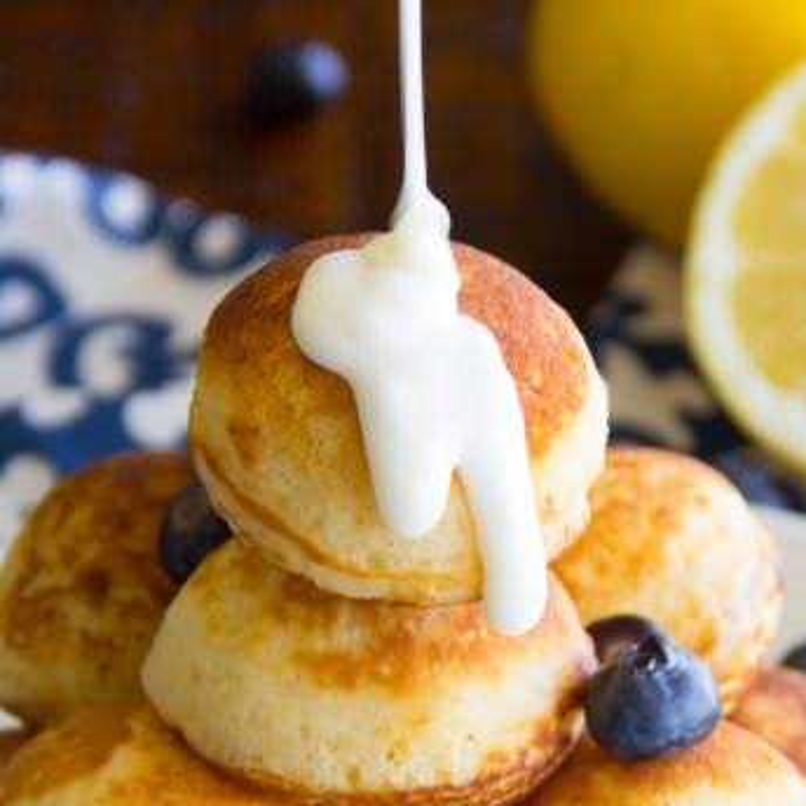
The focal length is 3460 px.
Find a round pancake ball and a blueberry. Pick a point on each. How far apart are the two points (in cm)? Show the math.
Round pancake ball: at (369, 697), depth ≈ 33.2 cm
Blueberry: at (652, 699), depth ≈ 33.6 cm
Difference across the image ≈ 2.7 cm
Depth difference = 33.6 − 33.2 = 0.4 cm
Distance = √(difference across the image² + depth difference²) = √(2.7² + 0.4²) = 2.7 cm
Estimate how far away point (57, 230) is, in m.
0.55
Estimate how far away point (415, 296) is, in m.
0.32
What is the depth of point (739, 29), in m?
0.53
